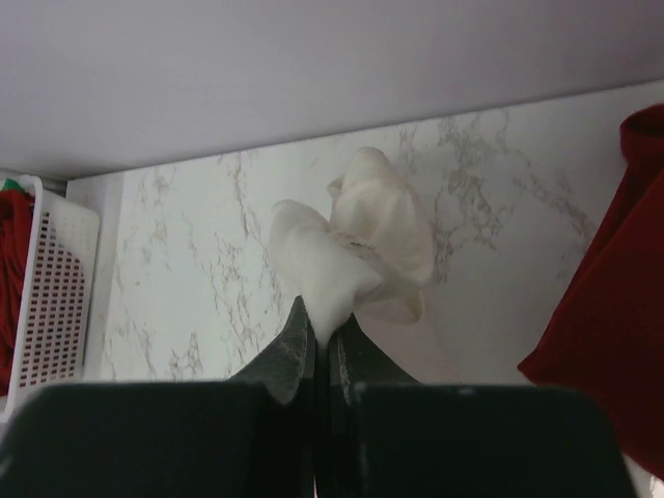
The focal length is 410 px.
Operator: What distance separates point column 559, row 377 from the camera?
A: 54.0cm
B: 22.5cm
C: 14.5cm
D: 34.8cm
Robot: B
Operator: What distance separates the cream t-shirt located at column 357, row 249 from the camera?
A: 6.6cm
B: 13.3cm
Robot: B
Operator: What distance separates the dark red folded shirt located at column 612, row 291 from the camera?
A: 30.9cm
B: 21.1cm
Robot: B
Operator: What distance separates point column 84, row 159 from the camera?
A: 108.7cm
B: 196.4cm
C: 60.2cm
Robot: C
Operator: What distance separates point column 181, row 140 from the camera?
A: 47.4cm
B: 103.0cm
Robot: A
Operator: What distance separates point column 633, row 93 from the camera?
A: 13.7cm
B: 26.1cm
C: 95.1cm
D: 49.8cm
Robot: B
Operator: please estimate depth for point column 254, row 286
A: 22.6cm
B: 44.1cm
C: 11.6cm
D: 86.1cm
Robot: B
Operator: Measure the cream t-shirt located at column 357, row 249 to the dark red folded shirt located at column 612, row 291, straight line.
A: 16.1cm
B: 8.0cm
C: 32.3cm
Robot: A
